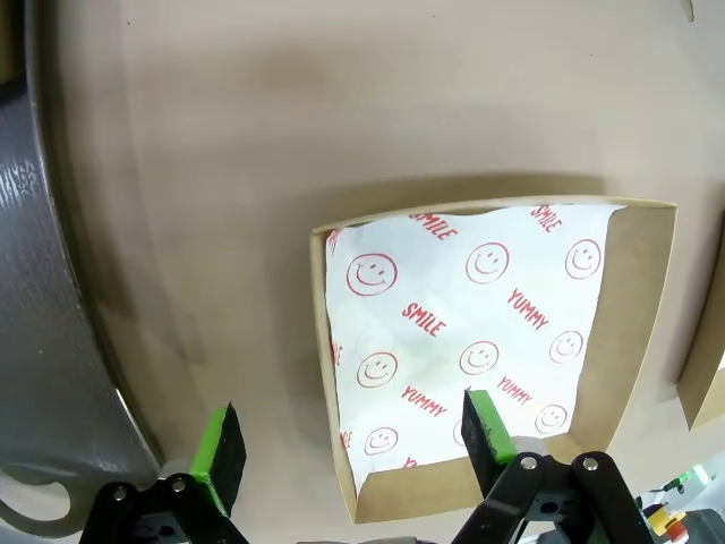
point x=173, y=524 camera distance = 8.1 cm
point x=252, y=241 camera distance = 14.0 cm
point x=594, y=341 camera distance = 17.2 cm
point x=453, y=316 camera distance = 16.0 cm
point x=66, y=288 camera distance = 13.7 cm
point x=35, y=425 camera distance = 16.5 cm
